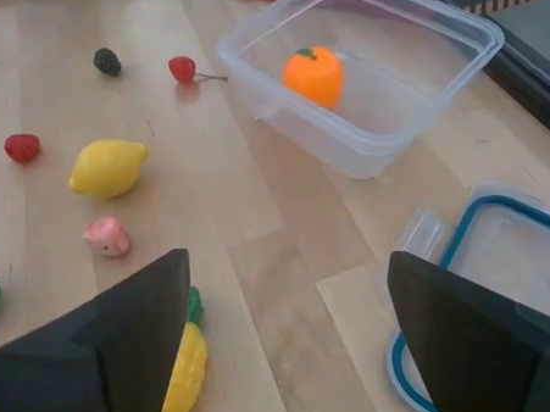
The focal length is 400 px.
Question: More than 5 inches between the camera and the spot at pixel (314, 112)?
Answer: Yes

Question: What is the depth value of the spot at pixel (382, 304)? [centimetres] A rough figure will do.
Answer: Depth: 26 centimetres.

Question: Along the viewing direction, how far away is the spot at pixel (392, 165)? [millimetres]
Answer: It's about 326 millimetres away.

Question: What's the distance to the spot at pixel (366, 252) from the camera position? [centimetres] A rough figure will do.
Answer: Maybe 28 centimetres.

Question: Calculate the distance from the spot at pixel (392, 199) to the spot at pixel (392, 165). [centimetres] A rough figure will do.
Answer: Straight line: 3 centimetres.

